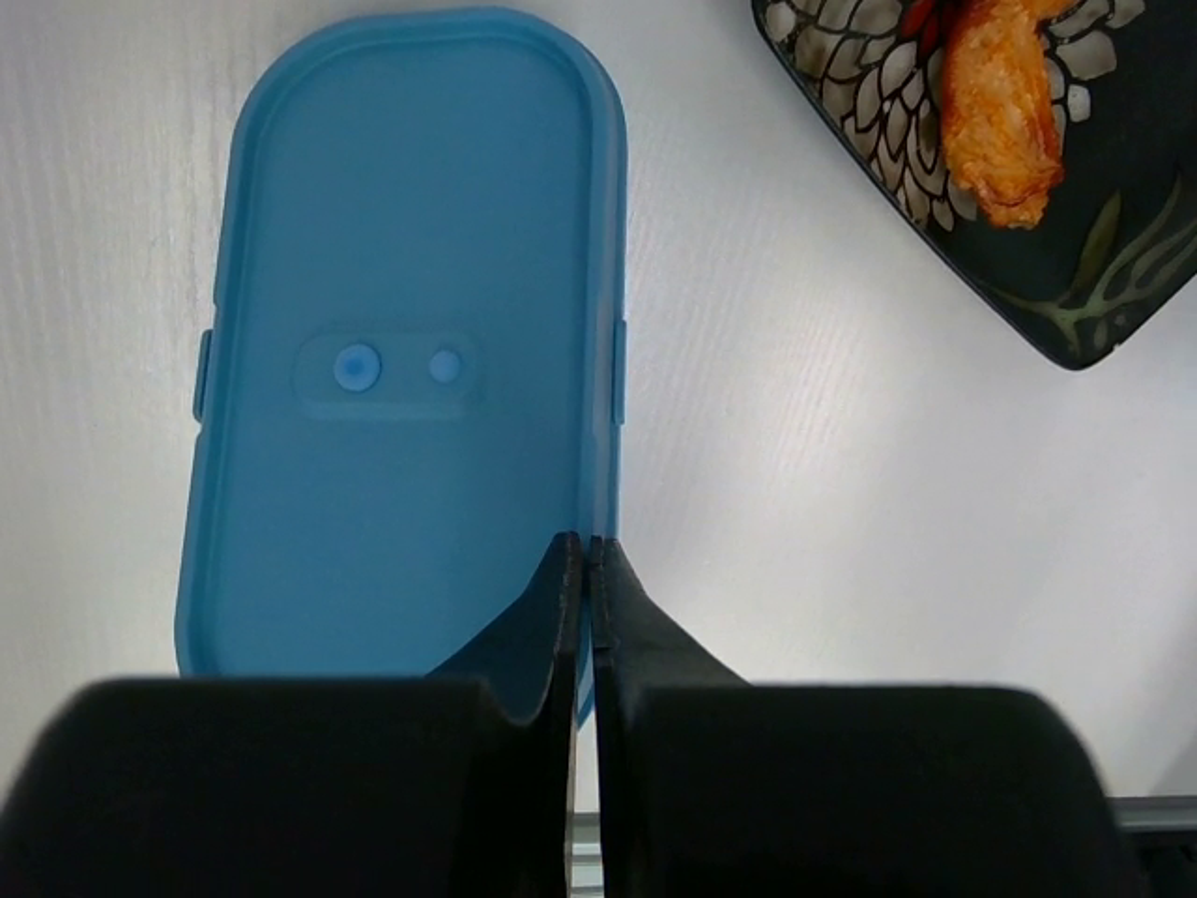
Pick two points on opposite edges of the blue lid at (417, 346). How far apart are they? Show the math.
True size ≈ 10.0 cm
Edge pixels: (212, 335), (621, 357)
Size in the image = sqrt((621 - 212)^2 + (357 - 335)^2) = 410 px
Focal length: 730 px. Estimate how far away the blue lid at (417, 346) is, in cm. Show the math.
Distance = focal length * true size / size in the image = 730 * 10.0 / 410 = 17.8 cm
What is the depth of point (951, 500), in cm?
31.8
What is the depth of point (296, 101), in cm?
18.5
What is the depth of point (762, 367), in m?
0.266
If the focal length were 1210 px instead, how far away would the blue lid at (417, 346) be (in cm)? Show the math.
Distance = focal length * true size / size in the image = 1210 * 10.0 / 410 = 29.5 cm
